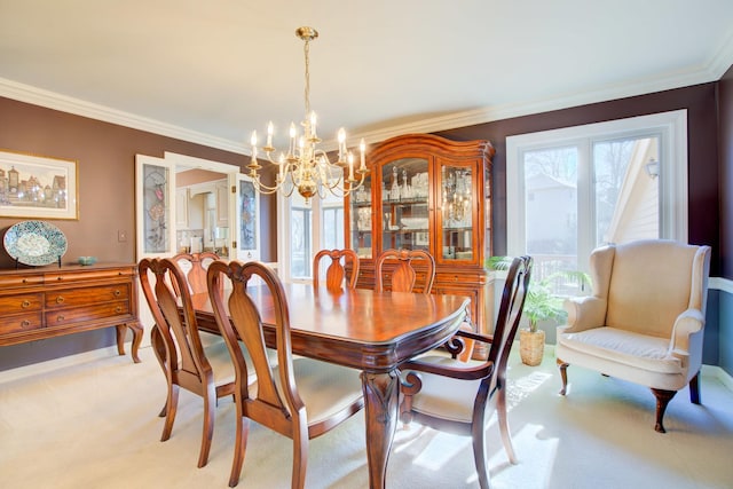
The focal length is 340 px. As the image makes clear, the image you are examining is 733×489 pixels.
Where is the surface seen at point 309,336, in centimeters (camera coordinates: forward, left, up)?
(143, 24, -38)

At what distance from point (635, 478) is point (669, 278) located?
1517mm

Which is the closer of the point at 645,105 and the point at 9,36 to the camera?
the point at 9,36

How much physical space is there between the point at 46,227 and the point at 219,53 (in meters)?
2.25

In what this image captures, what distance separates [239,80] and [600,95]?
3122 millimetres

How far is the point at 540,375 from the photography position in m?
2.78

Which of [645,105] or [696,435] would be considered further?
[645,105]

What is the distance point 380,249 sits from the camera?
380cm

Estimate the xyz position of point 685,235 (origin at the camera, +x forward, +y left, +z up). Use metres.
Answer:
(2.78, -2.59, 0.07)

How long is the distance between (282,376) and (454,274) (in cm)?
233

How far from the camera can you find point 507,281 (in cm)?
135

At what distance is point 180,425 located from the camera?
2.10 meters

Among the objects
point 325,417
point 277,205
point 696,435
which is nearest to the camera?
point 325,417

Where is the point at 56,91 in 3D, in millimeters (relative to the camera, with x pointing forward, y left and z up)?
(2984, 2702, 1339)

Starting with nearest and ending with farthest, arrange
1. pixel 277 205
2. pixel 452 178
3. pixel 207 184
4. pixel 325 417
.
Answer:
1. pixel 325 417
2. pixel 452 178
3. pixel 277 205
4. pixel 207 184

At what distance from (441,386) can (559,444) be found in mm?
859

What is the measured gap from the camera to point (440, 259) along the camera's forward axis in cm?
345

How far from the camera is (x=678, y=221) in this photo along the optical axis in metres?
2.80

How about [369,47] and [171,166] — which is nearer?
[369,47]

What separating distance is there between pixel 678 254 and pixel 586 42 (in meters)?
1.62

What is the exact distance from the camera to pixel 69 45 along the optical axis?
7.50 ft

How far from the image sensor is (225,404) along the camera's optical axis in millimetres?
2352

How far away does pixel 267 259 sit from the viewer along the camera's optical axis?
506cm
